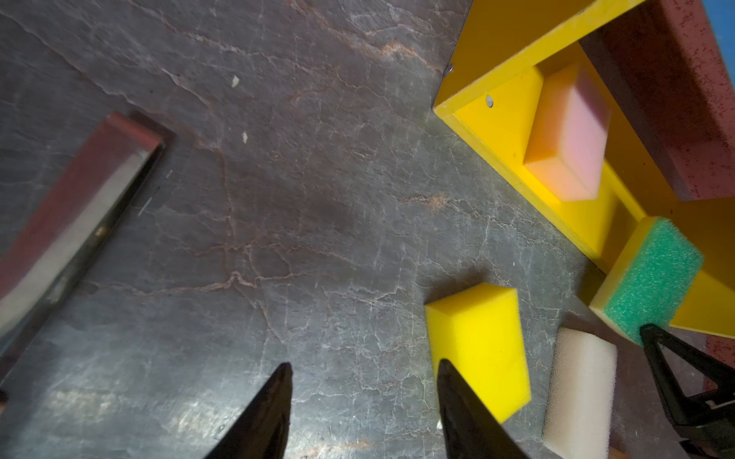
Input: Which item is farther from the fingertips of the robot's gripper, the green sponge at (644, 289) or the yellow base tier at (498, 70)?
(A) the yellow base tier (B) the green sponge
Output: B
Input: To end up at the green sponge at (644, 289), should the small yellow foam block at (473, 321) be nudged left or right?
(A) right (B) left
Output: A
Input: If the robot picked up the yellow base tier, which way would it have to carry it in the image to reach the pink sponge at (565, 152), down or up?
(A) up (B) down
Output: B
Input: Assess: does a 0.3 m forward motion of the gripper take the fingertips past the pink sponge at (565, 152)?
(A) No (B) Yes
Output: B
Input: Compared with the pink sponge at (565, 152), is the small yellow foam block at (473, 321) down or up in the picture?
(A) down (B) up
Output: A
